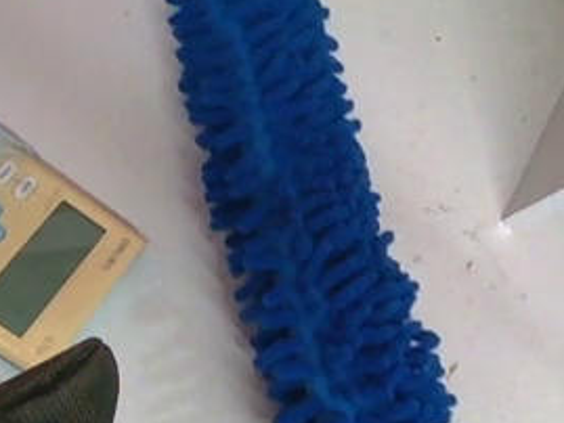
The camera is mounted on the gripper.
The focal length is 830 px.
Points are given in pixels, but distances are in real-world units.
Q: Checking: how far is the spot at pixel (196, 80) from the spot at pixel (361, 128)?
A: about 10.0 cm
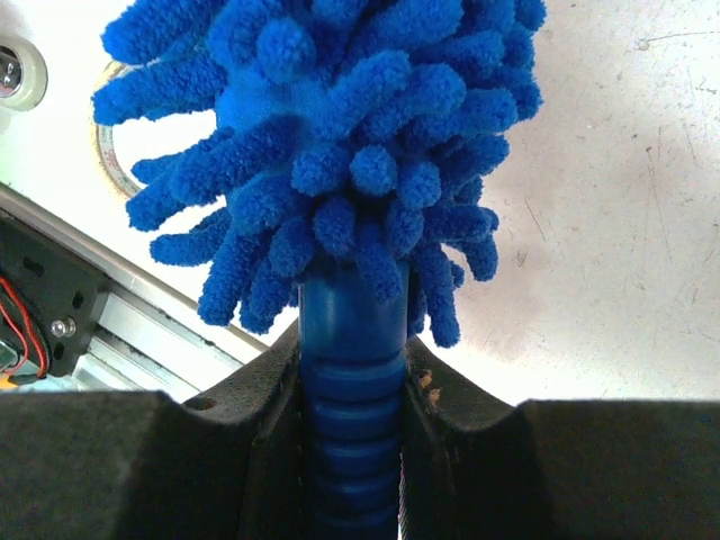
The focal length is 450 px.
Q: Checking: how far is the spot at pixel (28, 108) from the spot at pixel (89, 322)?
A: about 12.8 cm
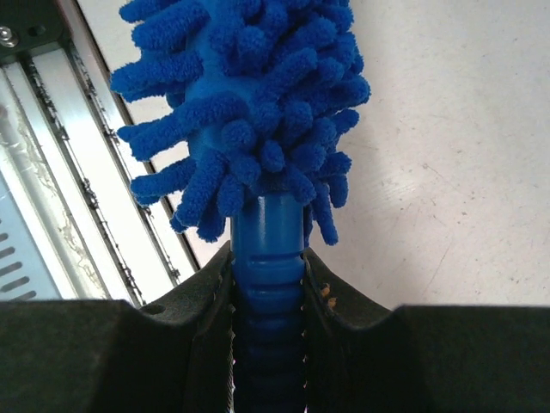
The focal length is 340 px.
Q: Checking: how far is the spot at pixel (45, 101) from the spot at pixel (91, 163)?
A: about 5.3 cm
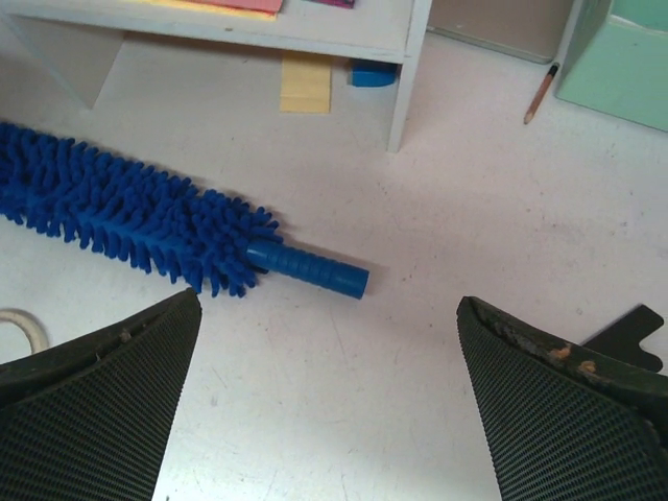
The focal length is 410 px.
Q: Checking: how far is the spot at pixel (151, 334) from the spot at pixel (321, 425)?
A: about 24.0 cm
